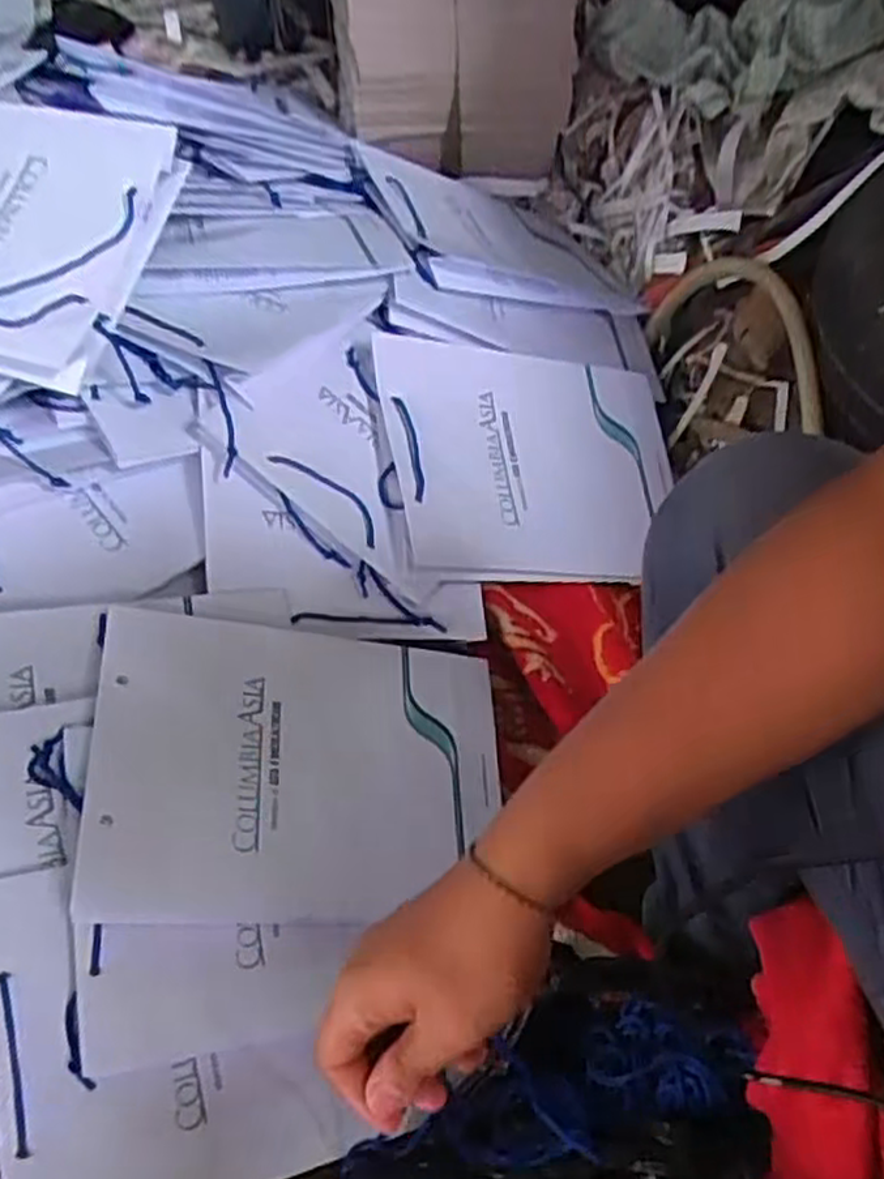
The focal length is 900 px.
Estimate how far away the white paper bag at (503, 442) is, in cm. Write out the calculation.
Edges: (391, 457), (668, 457)
True span ≈ 29.8 cm
Apparent span = 668 - 391 = 277 px
Distance = focal length * true span / apparent span = 900 * 29.8 / 277 = 96.8 cm
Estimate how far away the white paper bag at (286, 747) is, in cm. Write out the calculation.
Edges: (86, 772), (499, 772)
True span ≈ 35.6 cm
Apparent span = 499 - 86 = 413 px
Distance = focal length * true span / apparent span = 900 * 35.6 / 413 = 77.6 cm
